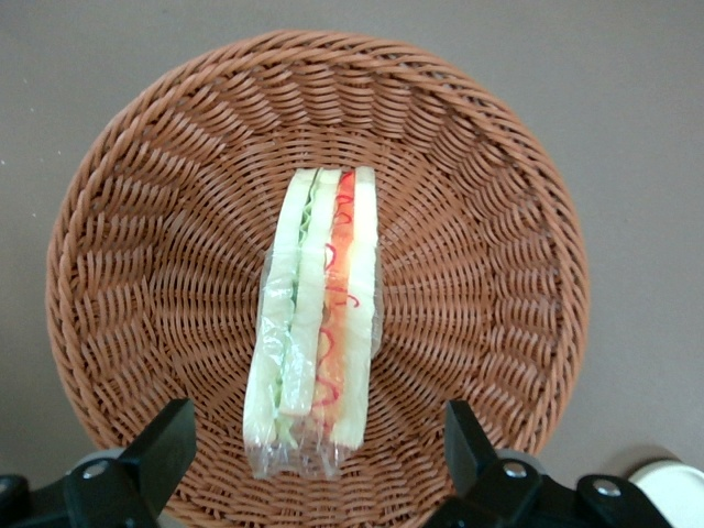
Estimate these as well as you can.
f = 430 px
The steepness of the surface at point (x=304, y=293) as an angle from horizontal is 31°.
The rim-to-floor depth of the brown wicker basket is 1.9in.
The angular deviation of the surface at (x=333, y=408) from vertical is 60°.
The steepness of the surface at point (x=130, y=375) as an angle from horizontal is 59°.
